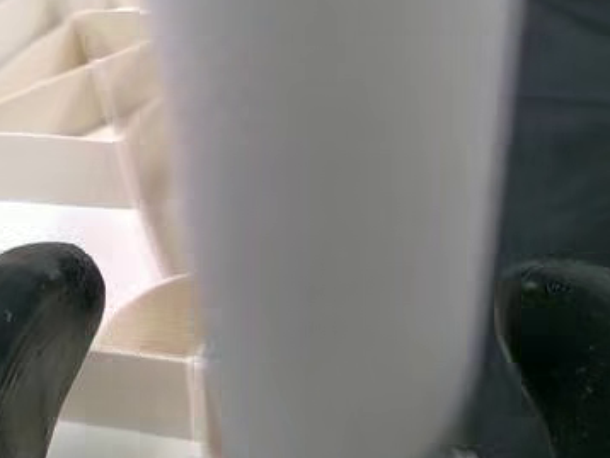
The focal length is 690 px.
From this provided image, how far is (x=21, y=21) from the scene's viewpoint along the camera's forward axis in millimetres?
448

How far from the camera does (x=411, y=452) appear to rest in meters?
0.075

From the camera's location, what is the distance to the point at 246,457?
77 mm

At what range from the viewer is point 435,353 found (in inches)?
2.66

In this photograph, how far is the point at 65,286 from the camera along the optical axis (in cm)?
8.3

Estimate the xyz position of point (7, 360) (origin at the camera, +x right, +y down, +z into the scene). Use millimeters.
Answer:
(-30, 13, 65)

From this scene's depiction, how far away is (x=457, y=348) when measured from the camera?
0.069 meters

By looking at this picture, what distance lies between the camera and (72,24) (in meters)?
0.425

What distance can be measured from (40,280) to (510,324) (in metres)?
0.065

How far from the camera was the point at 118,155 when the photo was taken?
0.976 ft

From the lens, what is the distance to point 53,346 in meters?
0.078

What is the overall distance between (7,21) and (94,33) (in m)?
0.066

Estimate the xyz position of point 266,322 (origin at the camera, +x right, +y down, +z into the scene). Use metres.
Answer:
(-0.004, 0.009, 0.065)

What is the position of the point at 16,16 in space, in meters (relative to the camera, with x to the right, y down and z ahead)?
(-0.196, -0.144, 0.444)
